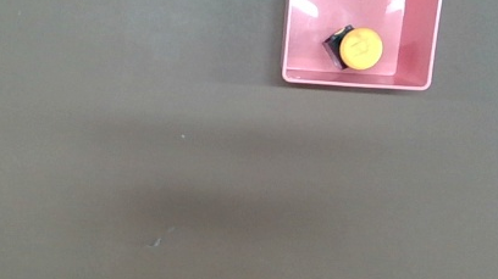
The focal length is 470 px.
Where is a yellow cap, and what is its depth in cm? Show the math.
Position in the image: (359, 50)
Edge pixels: (339, 49), (382, 49)
Size in the image = 382 - 339 = 43 px
Physical size ≈ 4.0 cm
Distance = focal length × physical size / size in the image = 470 × 4.0 / 43 = 43.7 cm
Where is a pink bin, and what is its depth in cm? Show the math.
Position in the image: (394, 3)
Edge pixels: (286, 24), (436, 33)
Size in the image = √((436 - 286)² + (33 - 24)²) = 150 px
Physical size ≈ 14.9 cm
Distance = focal length × physical size / size in the image = 470 × 14.9 / 150 = 46.7 cm
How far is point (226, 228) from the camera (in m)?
0.56
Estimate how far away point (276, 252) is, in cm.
56.5
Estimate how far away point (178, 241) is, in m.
0.57
